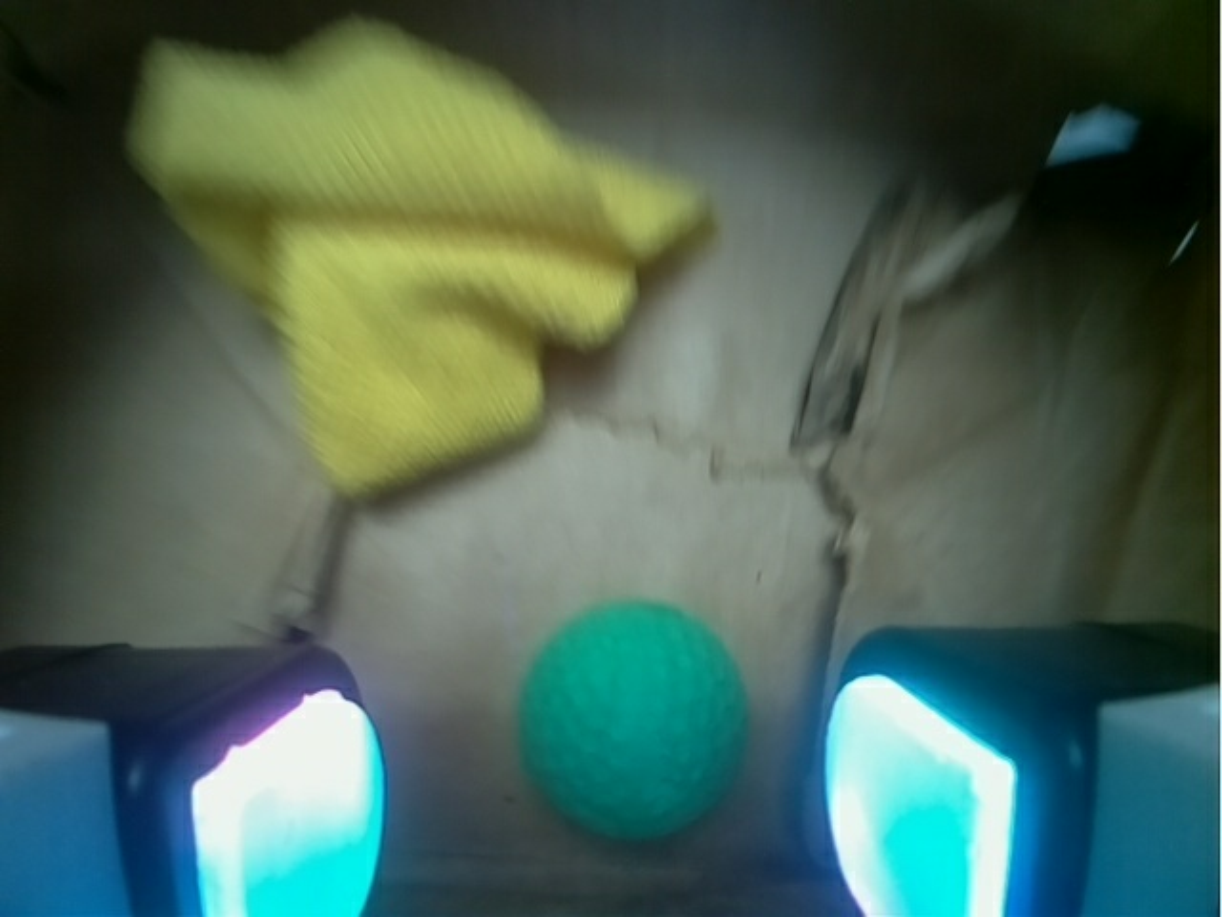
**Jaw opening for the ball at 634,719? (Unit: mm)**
About 37 mm.

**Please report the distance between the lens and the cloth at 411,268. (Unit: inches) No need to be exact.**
About 4 in.

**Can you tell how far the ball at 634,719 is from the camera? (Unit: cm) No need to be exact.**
About 10 cm.

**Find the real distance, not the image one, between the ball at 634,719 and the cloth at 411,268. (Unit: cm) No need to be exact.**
About 8 cm.

